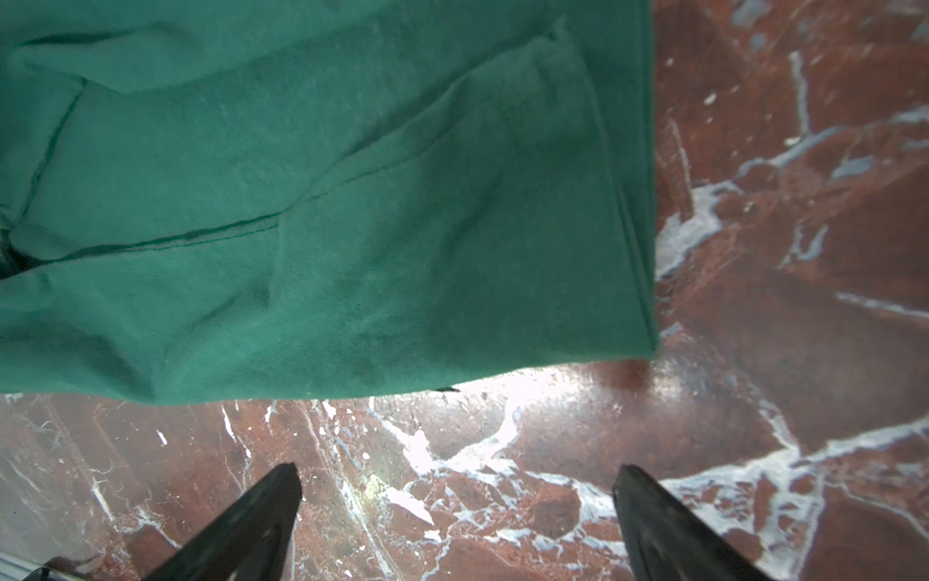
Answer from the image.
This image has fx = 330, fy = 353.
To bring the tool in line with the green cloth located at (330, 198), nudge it left.
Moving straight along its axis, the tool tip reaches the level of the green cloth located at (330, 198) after 5.9 cm.
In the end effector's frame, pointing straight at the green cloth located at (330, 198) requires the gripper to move up.
